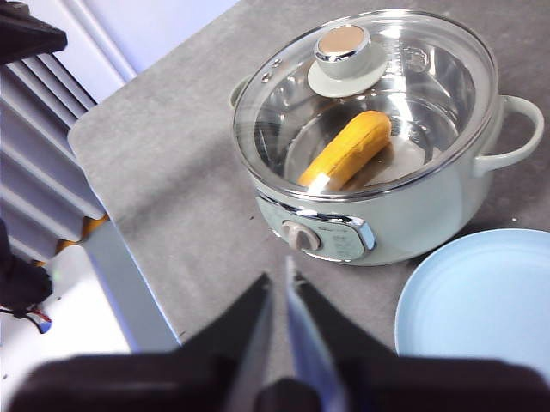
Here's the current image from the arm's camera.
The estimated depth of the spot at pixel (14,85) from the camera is 1263 mm.
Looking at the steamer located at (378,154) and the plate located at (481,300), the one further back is the steamer.
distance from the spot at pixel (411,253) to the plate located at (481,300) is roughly 73 mm
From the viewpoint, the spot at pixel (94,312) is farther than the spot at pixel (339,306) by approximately 100 mm.
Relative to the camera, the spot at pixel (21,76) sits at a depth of 1230 mm.
